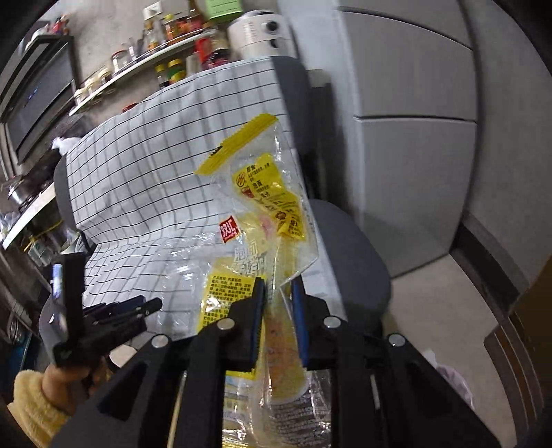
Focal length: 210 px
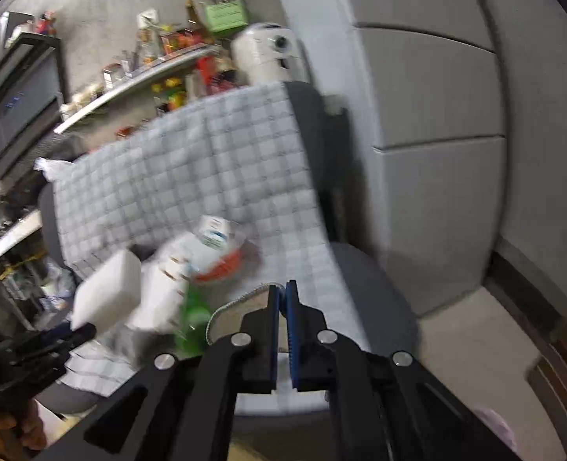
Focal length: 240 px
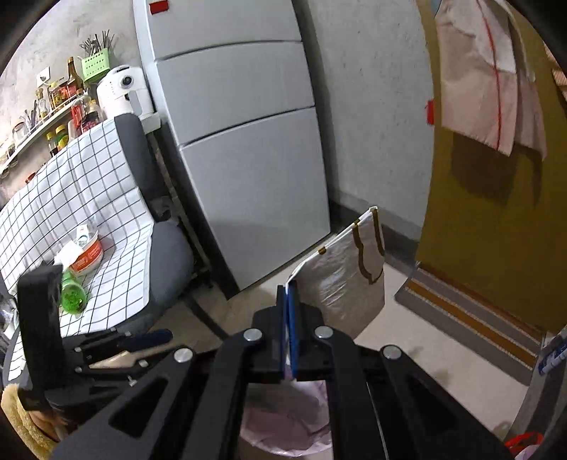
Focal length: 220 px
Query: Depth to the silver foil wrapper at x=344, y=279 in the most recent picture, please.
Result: about 0.143 m
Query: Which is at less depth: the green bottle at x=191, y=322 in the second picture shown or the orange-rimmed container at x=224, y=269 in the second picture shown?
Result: the green bottle
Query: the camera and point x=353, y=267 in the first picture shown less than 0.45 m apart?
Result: yes
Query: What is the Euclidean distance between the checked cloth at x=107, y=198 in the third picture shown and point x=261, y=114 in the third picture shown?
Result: about 0.528 m
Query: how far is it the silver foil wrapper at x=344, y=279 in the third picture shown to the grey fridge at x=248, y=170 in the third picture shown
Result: about 0.592 m
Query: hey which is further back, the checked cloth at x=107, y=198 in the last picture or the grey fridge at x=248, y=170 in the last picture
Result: the grey fridge
